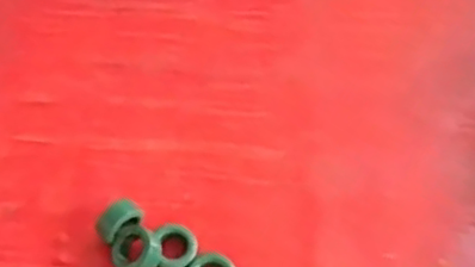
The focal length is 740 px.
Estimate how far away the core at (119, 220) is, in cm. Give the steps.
Edge pixels: (98, 235), (136, 205)
Real span ≈ 3.1 cm
Span in the image = √((136 - 98)² + (235 - 205)²) = 48 px
Distance = focal length × real span / span in the image = 740 × 3.1 / 48 = 47.8 cm
